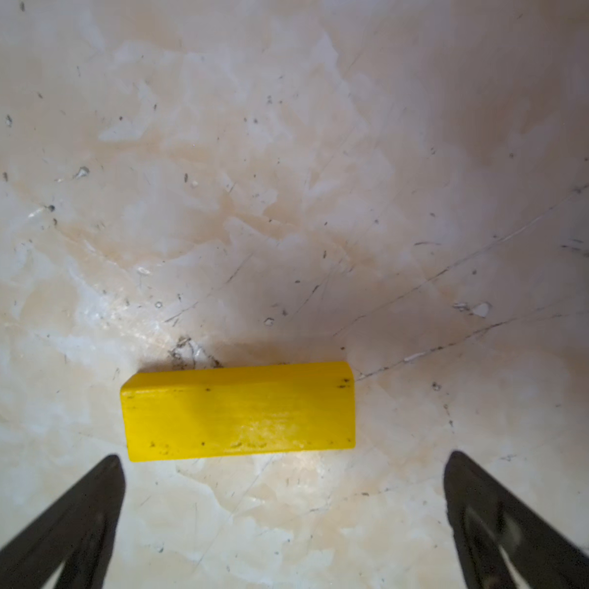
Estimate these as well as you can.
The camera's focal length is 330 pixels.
- I need the length of the yellow bar located at (223, 412).
A. 9.0 cm
B. 5.3 cm
- A.
